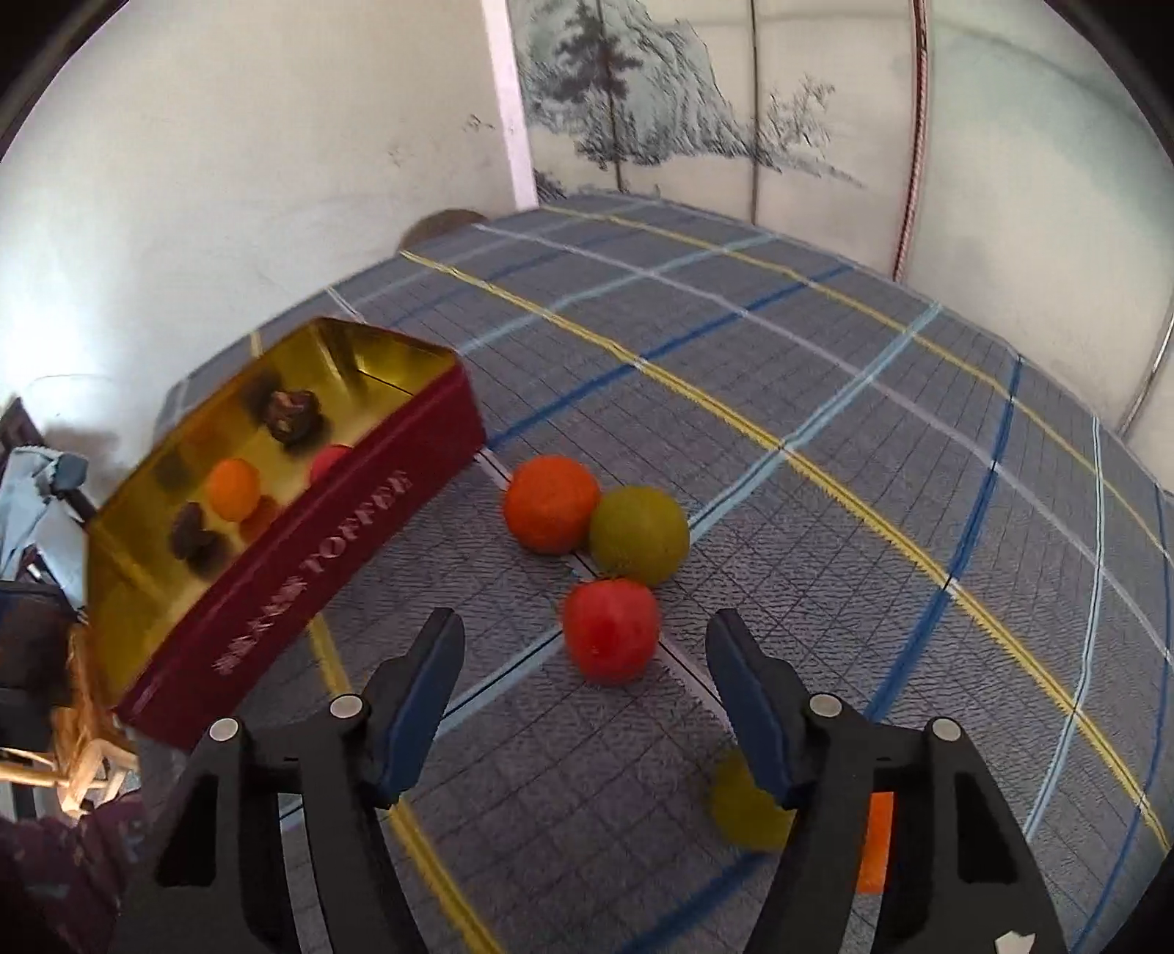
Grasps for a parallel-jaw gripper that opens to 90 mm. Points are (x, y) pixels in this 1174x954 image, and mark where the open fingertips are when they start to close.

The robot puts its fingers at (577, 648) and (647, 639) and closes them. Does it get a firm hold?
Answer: No

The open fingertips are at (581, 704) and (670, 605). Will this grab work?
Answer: Yes

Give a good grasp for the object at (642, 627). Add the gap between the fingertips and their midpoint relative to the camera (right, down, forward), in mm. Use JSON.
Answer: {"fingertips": [[533, 651], [691, 634]], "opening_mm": 54, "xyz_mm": [10, 49, 146]}

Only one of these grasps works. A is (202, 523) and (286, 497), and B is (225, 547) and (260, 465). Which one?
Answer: B

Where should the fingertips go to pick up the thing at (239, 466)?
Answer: [[222, 540], [264, 469]]

